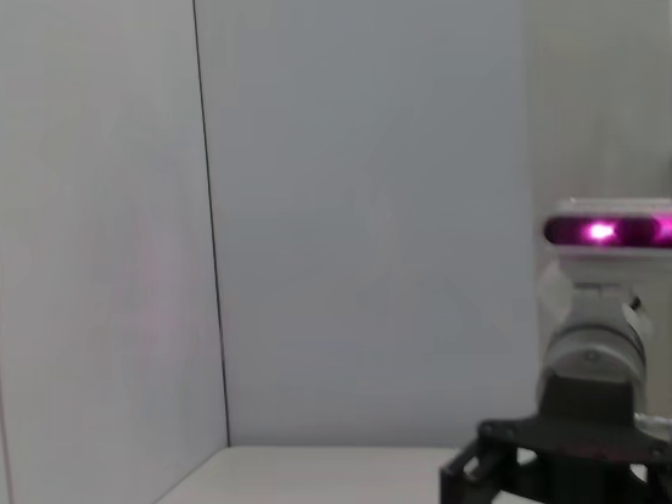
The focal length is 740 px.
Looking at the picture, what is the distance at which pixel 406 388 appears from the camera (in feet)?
2.883

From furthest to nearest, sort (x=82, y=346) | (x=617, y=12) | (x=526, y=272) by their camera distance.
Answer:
1. (x=617, y=12)
2. (x=526, y=272)
3. (x=82, y=346)

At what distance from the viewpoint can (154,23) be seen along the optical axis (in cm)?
79.5

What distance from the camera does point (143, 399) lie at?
739 mm

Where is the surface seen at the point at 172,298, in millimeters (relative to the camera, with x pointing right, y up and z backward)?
(-177, -51, -806)

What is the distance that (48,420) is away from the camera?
0.595 meters

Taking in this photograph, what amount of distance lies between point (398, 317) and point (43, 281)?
16.40 inches

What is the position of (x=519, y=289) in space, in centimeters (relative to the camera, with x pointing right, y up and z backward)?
(20.9, -4.2, -84.4)

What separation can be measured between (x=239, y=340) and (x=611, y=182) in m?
1.055

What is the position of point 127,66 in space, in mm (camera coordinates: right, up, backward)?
(-205, 183, -736)

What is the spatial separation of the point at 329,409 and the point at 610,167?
103.2 cm

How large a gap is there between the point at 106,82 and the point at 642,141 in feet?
4.340

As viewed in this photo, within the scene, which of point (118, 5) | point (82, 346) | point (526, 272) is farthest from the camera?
point (526, 272)

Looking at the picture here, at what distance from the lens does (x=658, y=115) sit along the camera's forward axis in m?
1.685

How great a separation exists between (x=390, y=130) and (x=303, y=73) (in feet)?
0.405

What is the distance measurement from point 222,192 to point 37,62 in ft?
1.098

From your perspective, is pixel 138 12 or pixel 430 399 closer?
pixel 138 12

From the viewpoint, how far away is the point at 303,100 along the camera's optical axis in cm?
87.7

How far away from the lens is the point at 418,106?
853 mm

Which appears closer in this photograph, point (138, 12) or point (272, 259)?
point (138, 12)

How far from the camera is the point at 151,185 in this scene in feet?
2.539

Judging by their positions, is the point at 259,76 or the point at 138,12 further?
the point at 259,76

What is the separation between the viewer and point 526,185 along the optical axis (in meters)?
0.841
